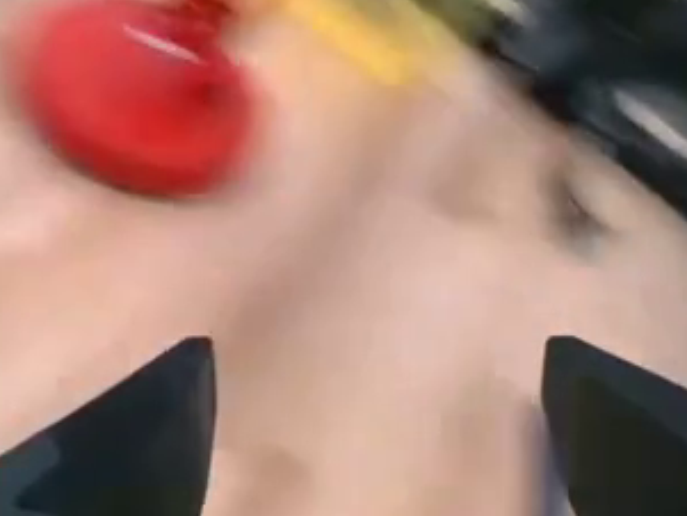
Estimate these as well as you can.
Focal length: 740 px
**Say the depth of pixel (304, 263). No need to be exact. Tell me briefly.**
It's about 17 inches away.

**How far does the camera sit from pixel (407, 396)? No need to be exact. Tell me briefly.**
Estimated at 16 inches.

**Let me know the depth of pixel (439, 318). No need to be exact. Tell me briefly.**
Pixel (439, 318) sits about 18 inches away.

